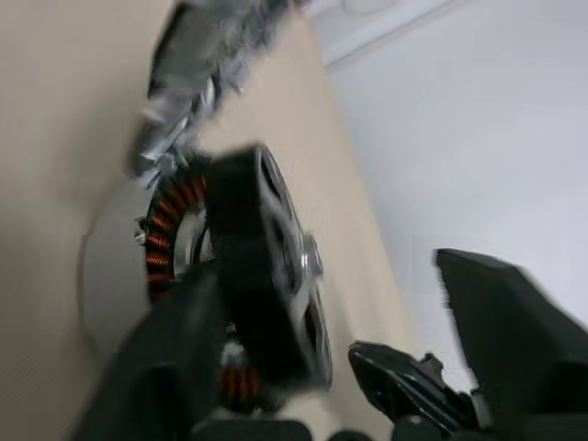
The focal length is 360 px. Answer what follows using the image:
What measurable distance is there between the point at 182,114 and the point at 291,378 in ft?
0.24

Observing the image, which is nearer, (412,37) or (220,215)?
(220,215)

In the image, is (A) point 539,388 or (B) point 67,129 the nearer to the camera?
(A) point 539,388

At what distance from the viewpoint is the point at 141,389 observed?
6.0 cm

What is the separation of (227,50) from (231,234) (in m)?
0.05

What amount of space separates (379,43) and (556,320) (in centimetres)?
77.3

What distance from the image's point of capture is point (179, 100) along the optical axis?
90 millimetres

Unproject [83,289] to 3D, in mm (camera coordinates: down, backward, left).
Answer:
(18, -94, 55)

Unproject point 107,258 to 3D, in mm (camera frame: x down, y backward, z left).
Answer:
(9, -94, 49)

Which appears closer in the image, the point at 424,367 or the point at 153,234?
the point at 153,234

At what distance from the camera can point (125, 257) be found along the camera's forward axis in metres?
0.09

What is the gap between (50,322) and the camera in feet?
0.27

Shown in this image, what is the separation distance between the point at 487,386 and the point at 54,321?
100 mm

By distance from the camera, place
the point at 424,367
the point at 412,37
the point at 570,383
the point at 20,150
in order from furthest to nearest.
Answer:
the point at 412,37, the point at 424,367, the point at 20,150, the point at 570,383

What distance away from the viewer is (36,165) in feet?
0.29

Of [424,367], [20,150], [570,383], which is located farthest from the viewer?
[424,367]

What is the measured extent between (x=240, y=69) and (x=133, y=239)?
0.05m

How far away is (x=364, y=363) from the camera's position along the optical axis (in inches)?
6.99

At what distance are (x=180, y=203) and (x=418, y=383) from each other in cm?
15.3

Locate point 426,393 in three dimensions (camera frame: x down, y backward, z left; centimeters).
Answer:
(8.7, -18.2, -6.7)

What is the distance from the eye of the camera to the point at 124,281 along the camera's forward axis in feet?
0.30

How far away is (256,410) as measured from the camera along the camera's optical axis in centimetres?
9.5

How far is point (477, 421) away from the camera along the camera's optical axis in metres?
0.18
